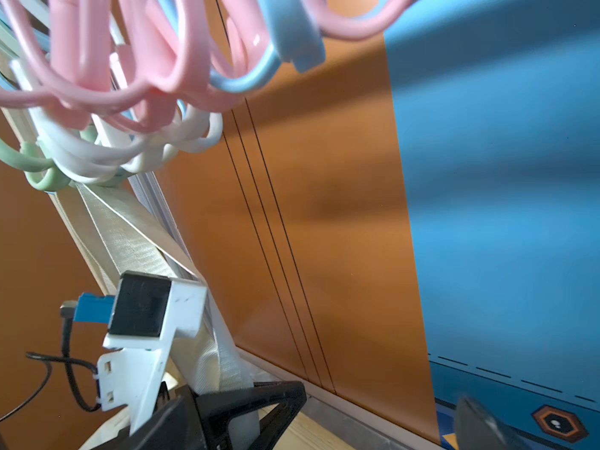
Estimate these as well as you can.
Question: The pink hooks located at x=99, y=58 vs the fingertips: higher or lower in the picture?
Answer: Higher

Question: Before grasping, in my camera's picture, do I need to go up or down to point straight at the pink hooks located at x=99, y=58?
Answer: Up

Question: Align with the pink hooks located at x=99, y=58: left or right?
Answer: Left

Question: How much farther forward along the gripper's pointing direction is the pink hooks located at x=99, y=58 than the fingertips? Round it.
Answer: Approximately 5 cm

